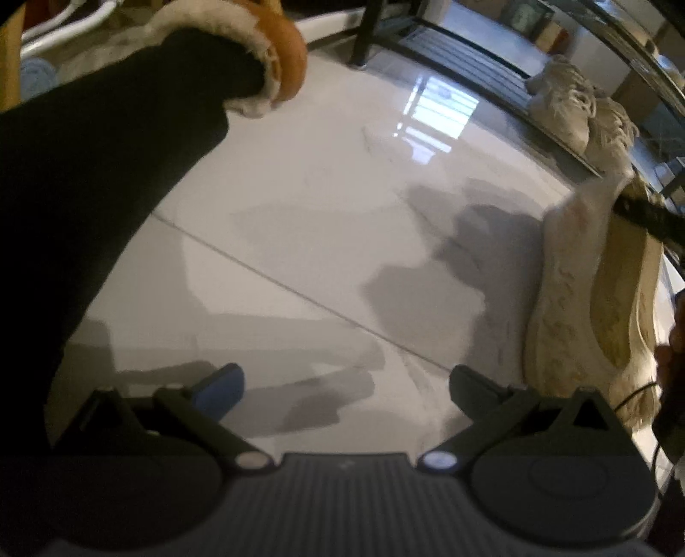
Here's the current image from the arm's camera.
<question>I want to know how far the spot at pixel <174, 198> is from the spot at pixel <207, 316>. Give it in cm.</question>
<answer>roughly 10.0 centimetres</answer>
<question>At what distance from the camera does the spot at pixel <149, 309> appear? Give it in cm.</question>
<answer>About 16.7 centimetres.</answer>
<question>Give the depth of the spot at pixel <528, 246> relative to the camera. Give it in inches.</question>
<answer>10.8 inches from the camera.</answer>
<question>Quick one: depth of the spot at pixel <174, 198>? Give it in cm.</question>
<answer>Somewhere near 20.7 centimetres.</answer>
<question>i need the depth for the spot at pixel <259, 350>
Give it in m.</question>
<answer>The spot at pixel <259, 350> sits about 0.174 metres away.</answer>
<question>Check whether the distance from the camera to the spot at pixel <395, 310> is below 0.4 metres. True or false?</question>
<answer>True</answer>
